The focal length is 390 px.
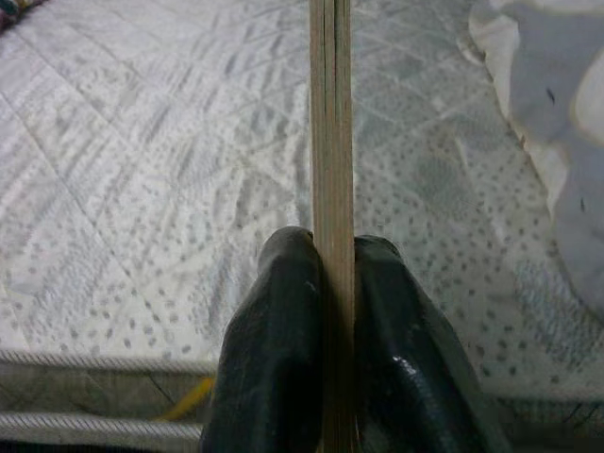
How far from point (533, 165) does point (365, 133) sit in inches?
8.37

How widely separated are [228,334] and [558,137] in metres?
0.459

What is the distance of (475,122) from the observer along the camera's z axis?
1.772 feet

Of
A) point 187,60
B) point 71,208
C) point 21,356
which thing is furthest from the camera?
point 187,60

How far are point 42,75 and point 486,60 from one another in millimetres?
751

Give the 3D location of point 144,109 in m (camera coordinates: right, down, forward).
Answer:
(-0.244, -0.179, 0.583)

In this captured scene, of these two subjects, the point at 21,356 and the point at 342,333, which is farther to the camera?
the point at 21,356

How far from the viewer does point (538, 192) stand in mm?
445

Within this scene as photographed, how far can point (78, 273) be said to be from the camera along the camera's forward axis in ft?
1.271

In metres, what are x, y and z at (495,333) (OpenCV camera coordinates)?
(0.163, 0.091, 0.329)

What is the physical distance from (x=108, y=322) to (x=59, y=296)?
6.4 cm

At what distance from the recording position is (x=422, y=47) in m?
0.691

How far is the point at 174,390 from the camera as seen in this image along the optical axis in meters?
0.323

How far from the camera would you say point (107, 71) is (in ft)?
2.209

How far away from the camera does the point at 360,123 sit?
1.768 ft

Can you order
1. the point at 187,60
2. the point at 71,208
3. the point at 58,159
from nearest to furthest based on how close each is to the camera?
1. the point at 71,208
2. the point at 58,159
3. the point at 187,60

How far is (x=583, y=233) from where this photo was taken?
1.151 ft

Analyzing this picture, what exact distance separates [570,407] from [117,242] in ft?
1.439

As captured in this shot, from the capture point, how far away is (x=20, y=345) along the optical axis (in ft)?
1.121

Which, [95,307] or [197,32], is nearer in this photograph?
[95,307]

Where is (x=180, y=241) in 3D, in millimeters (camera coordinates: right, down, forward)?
(-132, 15, 407)

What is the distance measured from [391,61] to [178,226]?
1.530ft

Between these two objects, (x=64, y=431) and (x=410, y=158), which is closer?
(x=64, y=431)
